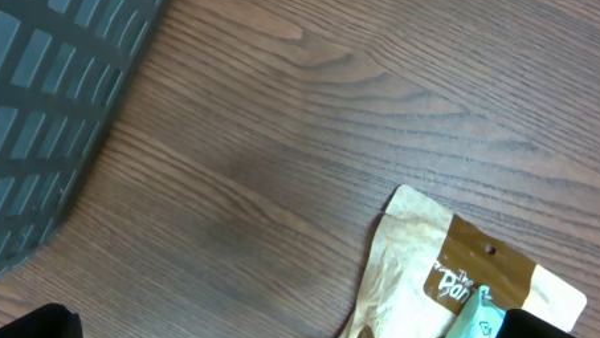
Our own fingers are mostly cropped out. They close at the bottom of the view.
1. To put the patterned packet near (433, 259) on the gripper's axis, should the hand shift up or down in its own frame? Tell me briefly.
Go down.
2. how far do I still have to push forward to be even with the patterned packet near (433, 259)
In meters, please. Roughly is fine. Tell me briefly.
Estimated 0.17 meters.
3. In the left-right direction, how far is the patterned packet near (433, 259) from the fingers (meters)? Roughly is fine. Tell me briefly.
Best guess: 0.11 meters right.
